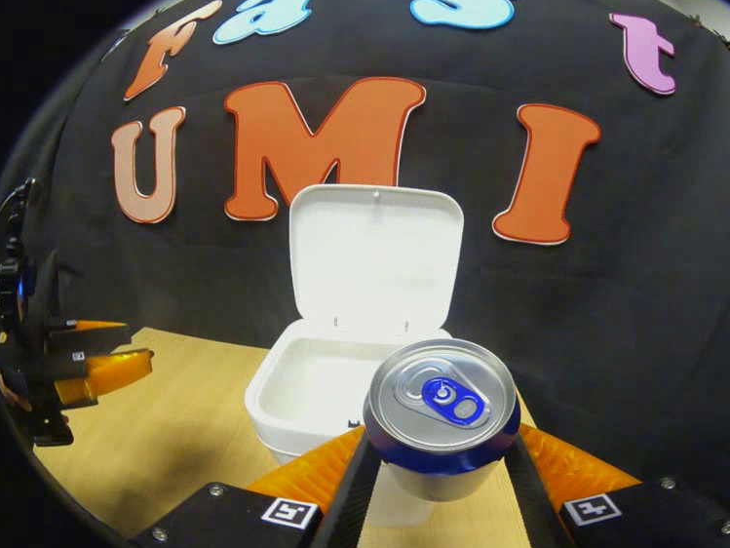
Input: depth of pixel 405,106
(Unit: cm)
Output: 41.1 cm
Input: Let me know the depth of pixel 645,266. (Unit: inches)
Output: 16.7 in
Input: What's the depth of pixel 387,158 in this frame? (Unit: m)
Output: 0.459 m
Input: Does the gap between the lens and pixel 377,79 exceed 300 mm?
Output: Yes
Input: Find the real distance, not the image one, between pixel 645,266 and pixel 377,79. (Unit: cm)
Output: 62.0 cm
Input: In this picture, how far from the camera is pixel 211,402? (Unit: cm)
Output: 58.5 cm
